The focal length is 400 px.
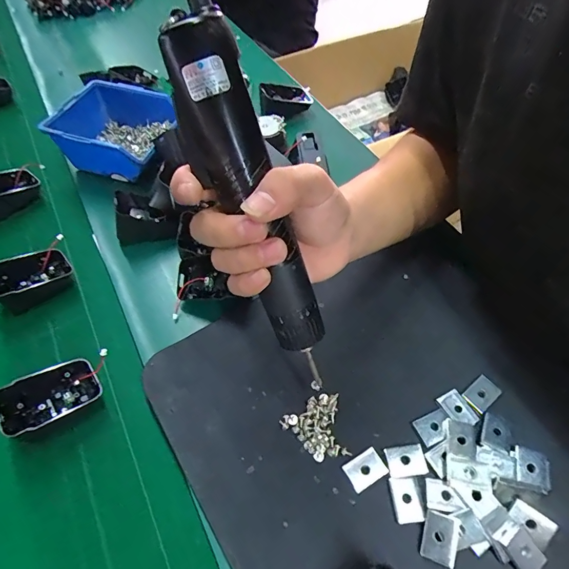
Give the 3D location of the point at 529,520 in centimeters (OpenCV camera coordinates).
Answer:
(16.3, 15.6, 26.3)

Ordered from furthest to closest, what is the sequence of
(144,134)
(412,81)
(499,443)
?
1. (144,134)
2. (412,81)
3. (499,443)

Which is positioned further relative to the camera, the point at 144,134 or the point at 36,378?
the point at 144,134

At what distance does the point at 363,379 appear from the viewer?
1.081ft

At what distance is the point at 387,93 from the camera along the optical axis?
106.6 centimetres

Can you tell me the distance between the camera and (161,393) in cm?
32.2

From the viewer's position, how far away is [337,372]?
0.330m

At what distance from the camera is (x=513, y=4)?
0.708 ft

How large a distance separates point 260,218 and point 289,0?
2.938 ft

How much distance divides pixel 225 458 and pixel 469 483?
173mm

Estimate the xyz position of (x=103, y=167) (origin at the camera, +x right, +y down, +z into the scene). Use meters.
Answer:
(-0.205, -0.132, 0.448)

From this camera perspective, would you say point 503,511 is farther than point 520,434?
No

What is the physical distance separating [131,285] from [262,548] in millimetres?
260

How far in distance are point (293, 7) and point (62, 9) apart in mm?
478

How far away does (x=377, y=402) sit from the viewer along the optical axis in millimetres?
317

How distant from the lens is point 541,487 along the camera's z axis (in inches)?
10.72

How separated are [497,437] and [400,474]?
0.079m

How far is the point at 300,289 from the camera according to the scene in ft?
0.819

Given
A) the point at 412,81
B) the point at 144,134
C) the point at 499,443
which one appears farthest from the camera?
the point at 144,134

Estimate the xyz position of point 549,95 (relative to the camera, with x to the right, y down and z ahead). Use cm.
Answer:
(13.7, -9.8, 20.6)

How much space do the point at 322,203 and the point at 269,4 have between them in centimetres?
79.0

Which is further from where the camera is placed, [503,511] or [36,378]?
[36,378]

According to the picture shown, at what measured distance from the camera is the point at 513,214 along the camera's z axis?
269 mm
